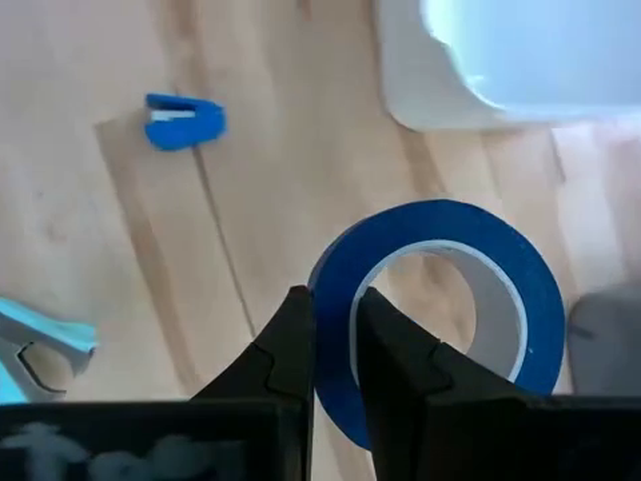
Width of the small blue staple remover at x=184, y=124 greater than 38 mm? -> no
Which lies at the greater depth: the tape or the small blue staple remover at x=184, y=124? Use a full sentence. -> Of the tape and the small blue staple remover at x=184, y=124, the one with the larger depth is the small blue staple remover.
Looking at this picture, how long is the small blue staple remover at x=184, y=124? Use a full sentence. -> The longest measurement of the small blue staple remover at x=184, y=124 is around 36 mm.
